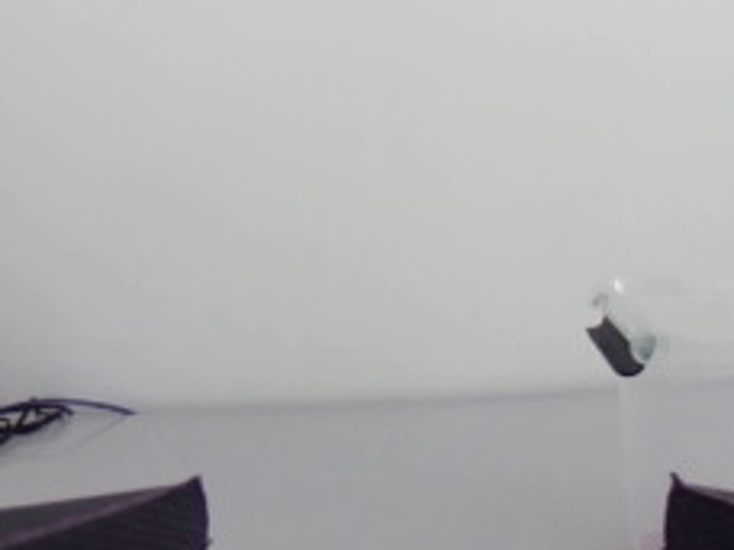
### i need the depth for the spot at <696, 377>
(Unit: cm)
About 29.0 cm

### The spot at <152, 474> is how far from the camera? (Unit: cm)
About 63.2 cm

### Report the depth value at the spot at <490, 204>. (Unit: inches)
About 30.7 in

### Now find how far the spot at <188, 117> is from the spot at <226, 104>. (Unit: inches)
About 1.8 in

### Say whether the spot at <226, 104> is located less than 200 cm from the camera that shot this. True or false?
True

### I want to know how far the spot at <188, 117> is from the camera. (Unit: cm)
About 78.5 cm

